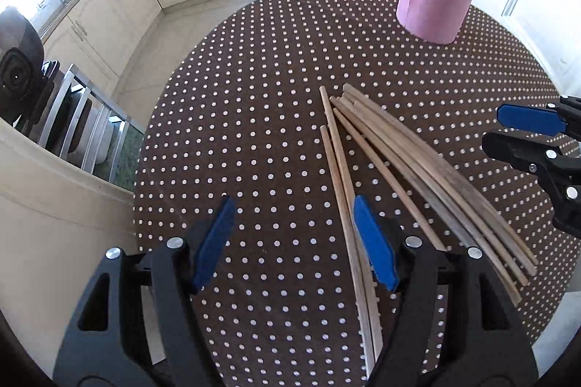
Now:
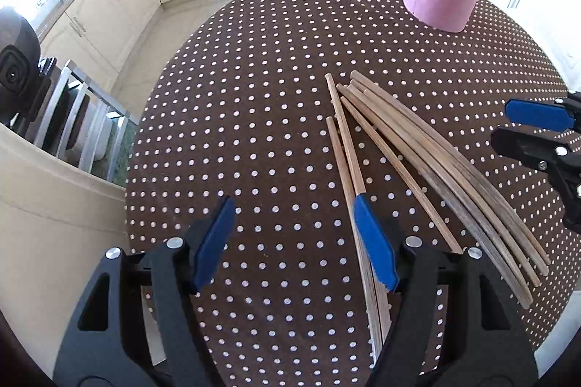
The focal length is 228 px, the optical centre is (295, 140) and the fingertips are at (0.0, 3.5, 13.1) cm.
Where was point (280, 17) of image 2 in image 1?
[279, 32]
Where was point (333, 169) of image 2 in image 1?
[326, 173]
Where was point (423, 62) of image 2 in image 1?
[412, 74]
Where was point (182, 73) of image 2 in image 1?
[187, 84]
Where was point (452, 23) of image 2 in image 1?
[442, 35]
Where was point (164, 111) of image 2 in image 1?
[171, 119]
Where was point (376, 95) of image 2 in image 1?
[366, 106]
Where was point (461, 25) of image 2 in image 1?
[452, 37]
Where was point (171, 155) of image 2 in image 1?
[177, 160]
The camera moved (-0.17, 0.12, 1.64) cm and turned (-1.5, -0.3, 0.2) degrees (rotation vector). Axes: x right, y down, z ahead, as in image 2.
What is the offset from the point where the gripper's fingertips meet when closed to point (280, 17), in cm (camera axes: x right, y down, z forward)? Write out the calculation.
Same point in image 1: (279, 32)
Lens distortion: too large to triangulate
Estimated depth ≈ 20.6 cm
Right of the camera ≈ -1.5 cm
Down from the camera ≈ -12.4 cm
Offset = (right, down, depth) - fingertips = (-1.5, -12.4, 20.6) - (0.0, 3.5, 13.1) = (-1.5, -15.9, 7.5) cm
Between the fingers? no
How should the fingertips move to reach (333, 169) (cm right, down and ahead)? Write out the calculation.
Same point in image 1: (326, 173)
Lens distortion: small
Without the rotation = (326, 173) rotated by (1.5, 0.3, -0.2) degrees = (327, 167)
Parallax in x = 327 - 333 = -6 px, too small to triangulate
Estimated depth ≈ 13.9 cm
Right of the camera = (x - centre x) * depth / focal length = (333 - 295) * 13.9 / 228 = 2.3 cm
Down from the camera = (y - centre y) * depth / focal length = (169 - 140) * 13.9 / 228 = 1.8 cm
Offset = (right, down, depth) - fingertips = (2.3, 1.8, 13.9) - (0.0, 3.5, 13.1) = (2.3, -1.7, 0.8) cm
Between the fingers? maybe
